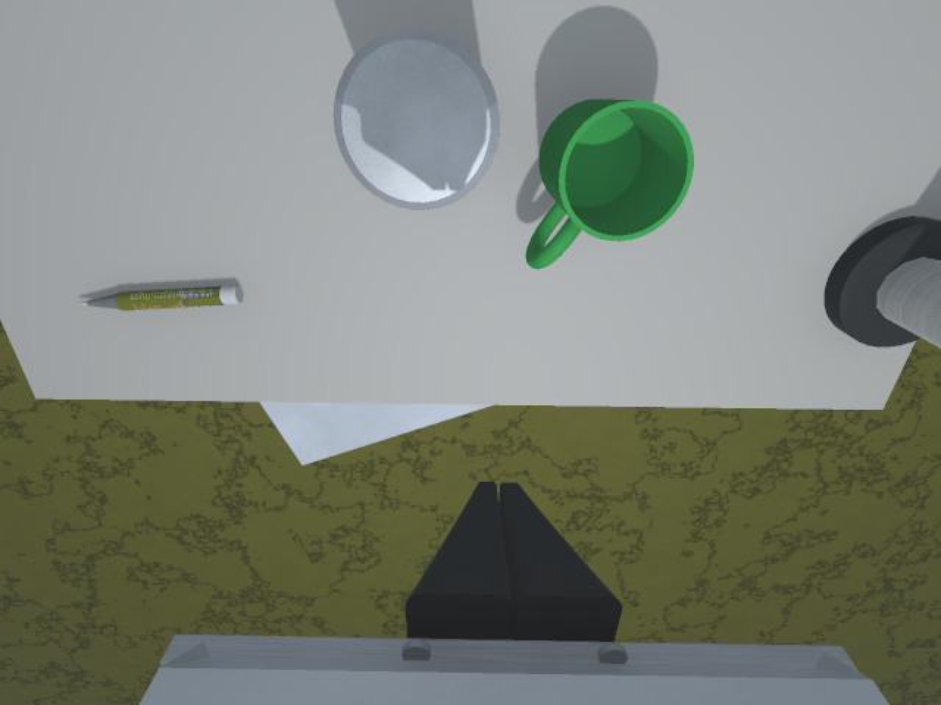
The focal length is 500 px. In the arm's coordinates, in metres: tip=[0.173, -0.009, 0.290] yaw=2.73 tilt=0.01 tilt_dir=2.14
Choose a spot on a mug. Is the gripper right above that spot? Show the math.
Mug: at (610, 174)
Where the gripper would land: (478, 252)
Gap right in the picture ≈ 0.082 m
Gap up in the picture ≈ 0.054 m
Picture right, in the arm's axes = (cos(yaw), sin(yaw)) = (cos(2.73), sin(2.73)) = (-0.916, 0.400)
Picture up, in the arm's axes = (-sin(yaw), cos(yaw)) = (-0.400, -0.916)
Move = gap right · picture right + gap up · picture up = 0.082 · (-0.916, 0.400) + 0.054 · (-0.400, -0.916) = (-0.097, -0.017) m
Goal = tip + move = (0.173, -0.009) + (-0.097, -0.017) = (0.076, -0.026) m
Length of the move = √((-0.097)² + (-0.017)²) = 0.098 m
Lined up (within 0.02 m)? 0.098 ≥ 0.02, so no
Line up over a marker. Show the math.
Marker: at (169, 298)
Where the gripper would land: (478, 252)
Gap right in the picture ≈ -0.211 m
Gap up in the picture ≈ -0.035 m
Picture right, in the arm's axes = (cos(yaw), sin(yaw)) = (cos(2.73), sin(2.73)) = (-0.916, 0.400)
Picture up, in the arm's axes = (-sin(yaw), cos(yaw)) = (-0.400, -0.916)
Move = gap right · picture right + gap up · picture up = -0.211 · (-0.916, 0.400) + (-0.035) · (-0.400, -0.916) = (0.207, -0.052) m
Goal = tip + move = (0.173, -0.009) + (0.207, -0.052) = (0.380, -0.061) m
Length of the move = √(0.207² + (-0.052)²) = 0.213 m
Lined up before moving (within 0.02 m)? 0.213 ≥ 0.02, so no
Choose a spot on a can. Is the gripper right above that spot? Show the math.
Can: at (416, 118)
Where the gripper would land: (478, 252)
Gap right in the picture ≈ -0.029 m
Gap up in the picture ≈ 0.088 m
Picture right, in the arm's axes = (cos(yaw), sin(yaw)) = (cos(2.73), sin(2.73)) = (-0.916, 0.400)
Picture up, in the arm's axes = (-sin(yaw), cos(yaw)) = (-0.400, -0.916)
Move = gap right · picture right + gap up · picture up = -0.029 · (-0.916, 0.400) + 0.088 · (-0.400, -0.916) = (-0.009, -0.092) m
Goal = tip + move = (0.173, -0.009) + (-0.009, -0.092) = (0.164, -0.101) m
Length of the move = √((-0.009)² + (-0.092)²) = 0.092 m
Lined up (within 0.02 m)? 0.092 ≥ 0.02, so no
